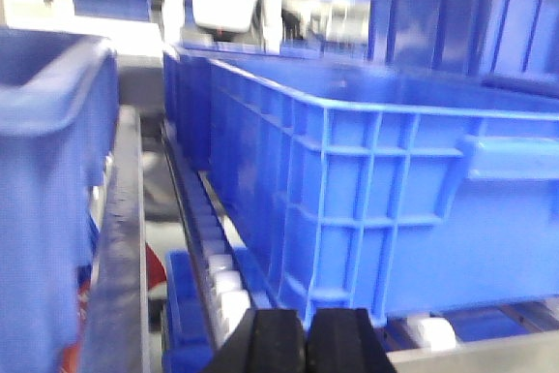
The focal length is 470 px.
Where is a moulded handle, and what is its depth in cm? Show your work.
Pixel: (496, 157)
Endpoints: (526, 138), (526, 179)
Apparent size = 179 - 138 = 41 px
True size ≈ 2.9 cm
Distance from the camera = focal length · true size / apparent size = 470 · 2.9 / 41 = 33.2 cm
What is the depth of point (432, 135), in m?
0.311
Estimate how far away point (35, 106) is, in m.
0.194
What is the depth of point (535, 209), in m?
0.370
